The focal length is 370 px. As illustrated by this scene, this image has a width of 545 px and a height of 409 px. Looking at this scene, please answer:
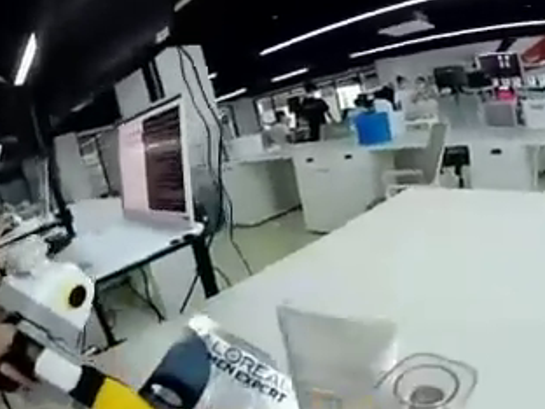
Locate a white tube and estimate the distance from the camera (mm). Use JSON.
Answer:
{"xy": [331, 373], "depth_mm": 151}

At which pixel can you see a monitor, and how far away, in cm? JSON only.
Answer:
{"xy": [156, 161], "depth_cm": 69.1}

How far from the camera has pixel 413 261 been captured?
24.68 inches

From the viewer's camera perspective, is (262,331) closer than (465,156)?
Yes

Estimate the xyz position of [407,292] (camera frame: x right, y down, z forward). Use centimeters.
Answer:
(20.8, 12.5, 52.0)

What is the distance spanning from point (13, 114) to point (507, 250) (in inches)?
74.09

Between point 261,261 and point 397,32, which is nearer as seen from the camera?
point 261,261

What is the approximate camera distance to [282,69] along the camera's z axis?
5384 mm

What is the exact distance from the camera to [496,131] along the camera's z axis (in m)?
2.481

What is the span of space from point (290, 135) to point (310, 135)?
23.8 centimetres

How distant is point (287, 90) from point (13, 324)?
554.5cm

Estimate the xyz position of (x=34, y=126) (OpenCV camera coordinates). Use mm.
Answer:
(-1017, -375, 1346)

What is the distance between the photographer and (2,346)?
0.213 meters

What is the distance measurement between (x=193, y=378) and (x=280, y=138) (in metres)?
4.345

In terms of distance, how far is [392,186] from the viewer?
8.664 feet

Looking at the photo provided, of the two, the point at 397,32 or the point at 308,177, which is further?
the point at 397,32

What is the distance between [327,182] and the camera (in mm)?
3008

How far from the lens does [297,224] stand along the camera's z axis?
3.709 meters

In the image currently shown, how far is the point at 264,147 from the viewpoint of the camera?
409.2 centimetres
